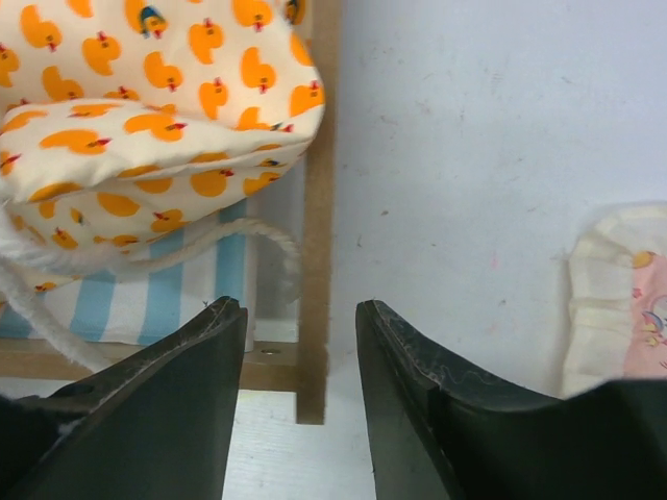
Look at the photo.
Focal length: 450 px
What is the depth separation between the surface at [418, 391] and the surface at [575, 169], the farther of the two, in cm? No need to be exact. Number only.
27

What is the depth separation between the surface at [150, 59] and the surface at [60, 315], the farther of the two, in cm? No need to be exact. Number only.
6

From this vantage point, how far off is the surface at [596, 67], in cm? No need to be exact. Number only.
36

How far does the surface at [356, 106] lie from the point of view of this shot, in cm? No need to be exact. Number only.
35

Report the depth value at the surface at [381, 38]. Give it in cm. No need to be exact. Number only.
36

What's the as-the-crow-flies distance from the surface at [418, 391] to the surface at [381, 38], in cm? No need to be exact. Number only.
34

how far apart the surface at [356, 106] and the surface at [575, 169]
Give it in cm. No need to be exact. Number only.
17

